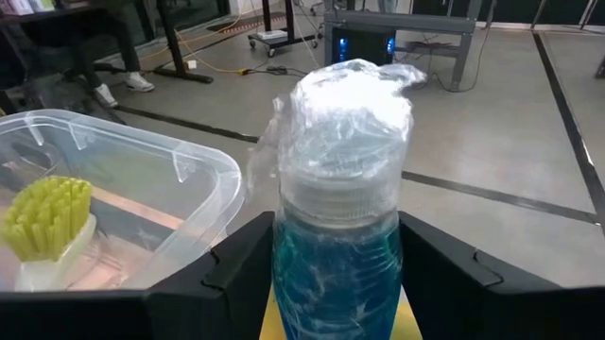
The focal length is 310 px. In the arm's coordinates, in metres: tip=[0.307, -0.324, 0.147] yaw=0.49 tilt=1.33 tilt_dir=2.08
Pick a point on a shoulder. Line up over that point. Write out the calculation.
Shoulder: at (302, 255)
Going straight down, the gripper lands at: (338, 221)
Gap right in the picture ≈ -0.011 m
Gap up in the picture ≈ -0.023 m
Picture right, in the arm's axes = (cos(yaw), sin(yaw)) = (cos(0.49), sin(0.49)) = (0.882, 0.471)
Picture up, in the arm's axes = (-sin(yaw), cos(yaw)) = (-0.471, 0.882)
Move = gap right × picture right + gap up × picture up = -0.011 × (0.882, 0.471) + (-0.023) × (-0.471, 0.882) = (0.001, -0.025) m
Goal = tip + move = (0.307, -0.324) + (0.001, -0.025) = (0.308, -0.349) m
Distance to move = √(0.001² + (-0.025)²) = 0.025 m
Lined up to begin with (within 0.02 m)? 0.025 ≥ 0.02, so no
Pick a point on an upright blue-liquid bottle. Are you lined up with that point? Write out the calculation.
Upright blue-liquid bottle: at (336, 282)
Going straight down, the gripper lands at: (338, 221)
Gap right in the picture ≈ -0.002 m
Gap up in the picture ≈ -0.026 m
Picture right, in the arm's axes = (cos(yaw), sin(yaw)) = (cos(0.49), sin(0.49)) = (0.882, 0.471)
Picture up, in the arm's axes = (-sin(yaw), cos(yaw)) = (-0.471, 0.882)
Move = gap right × picture right + gap up × picture up = -0.002 × (0.882, 0.471) + (-0.026) × (-0.471, 0.882) = (0.010, -0.024) m
Goal = tip + move = (0.307, -0.324) + (0.010, -0.024) = (0.317, -0.348) m
Distance to move = √(0.010² + (-0.024)²) = 0.026 m
Lined up (within 0.02 m)? 0.026 ≥ 0.02, so no
